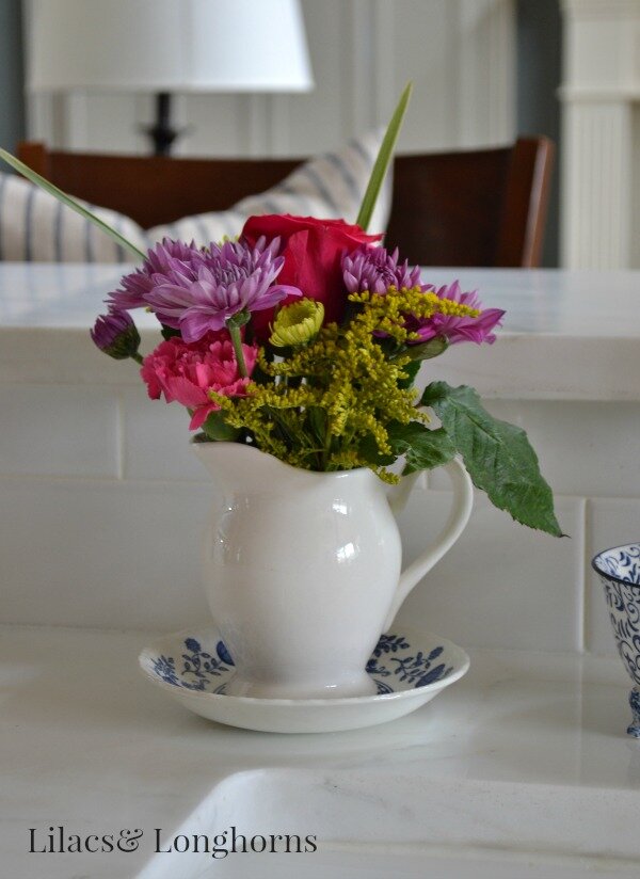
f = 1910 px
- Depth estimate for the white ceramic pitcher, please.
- Approximately 31.6 in
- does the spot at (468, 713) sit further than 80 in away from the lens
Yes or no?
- No
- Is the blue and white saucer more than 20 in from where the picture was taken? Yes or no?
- Yes
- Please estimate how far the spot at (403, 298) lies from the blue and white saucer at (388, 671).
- Approximately 7.5 in
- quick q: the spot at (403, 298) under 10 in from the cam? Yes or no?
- No
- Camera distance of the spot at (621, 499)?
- Approximately 36.1 in
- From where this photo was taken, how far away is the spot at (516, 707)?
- Approximately 33.6 in
